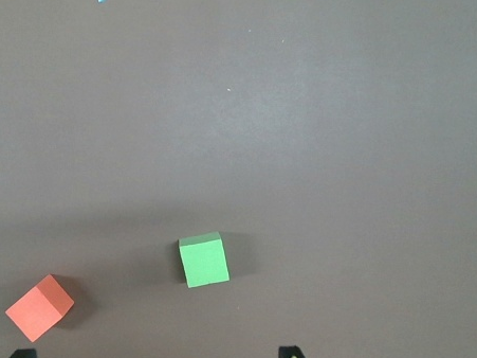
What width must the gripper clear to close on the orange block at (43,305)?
78 mm.
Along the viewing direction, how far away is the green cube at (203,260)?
564 mm.
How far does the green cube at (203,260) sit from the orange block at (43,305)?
234 mm.
